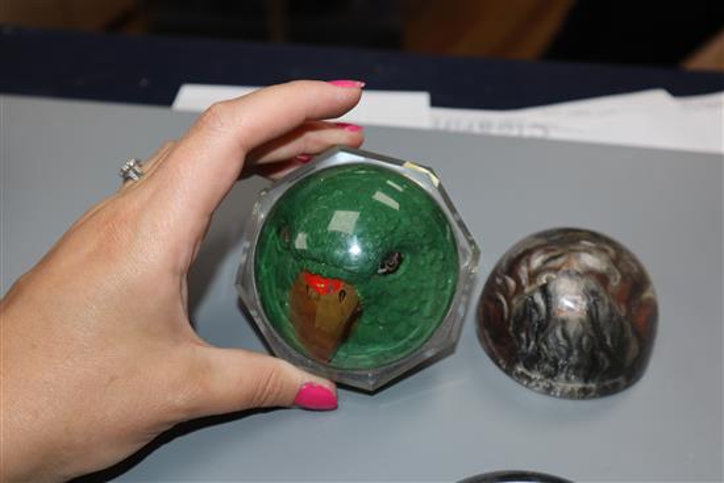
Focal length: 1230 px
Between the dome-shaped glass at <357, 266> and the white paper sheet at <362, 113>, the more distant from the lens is the white paper sheet.
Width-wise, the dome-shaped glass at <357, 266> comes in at 101 millimeters.
